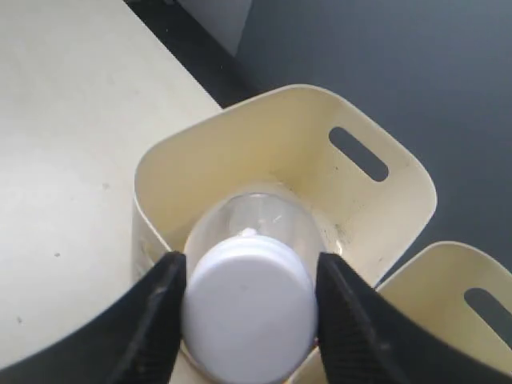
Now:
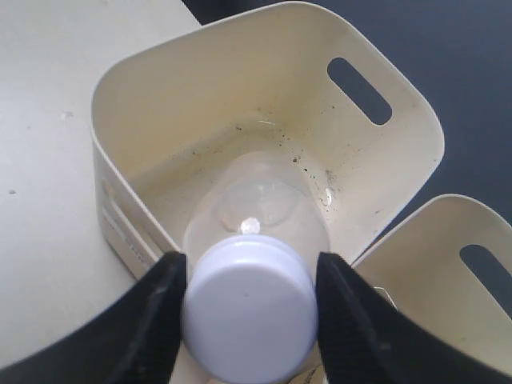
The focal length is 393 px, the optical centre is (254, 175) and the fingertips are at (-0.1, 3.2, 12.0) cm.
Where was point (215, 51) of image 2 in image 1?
[235, 128]
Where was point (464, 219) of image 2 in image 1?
[461, 264]
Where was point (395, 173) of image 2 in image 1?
[396, 224]
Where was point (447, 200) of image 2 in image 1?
[442, 247]
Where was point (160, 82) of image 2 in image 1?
[189, 155]
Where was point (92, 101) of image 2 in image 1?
[136, 172]
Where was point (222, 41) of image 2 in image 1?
[240, 120]
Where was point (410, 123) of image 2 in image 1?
[405, 180]
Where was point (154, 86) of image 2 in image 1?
[184, 159]
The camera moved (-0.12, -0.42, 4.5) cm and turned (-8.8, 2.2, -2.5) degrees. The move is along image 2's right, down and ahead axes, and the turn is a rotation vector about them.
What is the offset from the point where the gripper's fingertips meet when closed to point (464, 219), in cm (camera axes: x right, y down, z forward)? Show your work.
In image 1: (461, 264)
Lens distortion: small
Corrected for the turn = (461, 264) rotated by (8.8, -2.2, 2.5) degrees = (435, 209)
Disparity in x = 435 - 464 = -29 px
Pixels from centre = 435 - 254 = 181 px
Depth = (focal length * move right - pixels from centre * move ahead) / disparity = (393 * (-0.12) - 181 * 4.5) / (-29) = (-47.16 - 814.5) / (-29) = -861.66 / (-29) = 29.7 cm
Right of the camera ≈ 15.6 cm
Down from the camera ≈ 3.3 cm
From the fingertips = (right, down, depth) - fingertips = (15.6, 3.3, 29.7) - (-0.1, 3.2, 12.0) = (15.7, 0.1, 17.7) cm
Between the fingers? no
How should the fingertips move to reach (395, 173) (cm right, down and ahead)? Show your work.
In image 1: (396, 224)
Lens distortion: small
Corrected for the turn = (396, 224) rotated by (8.8, -2.2, 2.5) degrees = (377, 169)
Disparity in x = 377 - 395 = -18 px
Pixels from centre = 377 - 254 = 123 px
Depth = (focal length * move right - pixels from centre * move ahead) / disparity = (393 * (-0.12) - 123 * 4.5) / (-18) = (-47.16 - 553.5) / (-18) = -600.66 / (-18) = 33.4 cm
Right of the camera = (x - centre x) * depth / focal length = (395 - 254) * 33.4 / 393 = 12.0 cm
Down from the camera = (y - centre y) * depth / focal length = (173 - 175) * 33.4 / 393 = -0.2 cm
From the fingertips = (right, down, depth) - fingertips = (12.0, -0.2, 33.4) - (-0.1, 3.2, 12.0) = (12.1, -3.4, 21.4) cm
Between the fingers? no
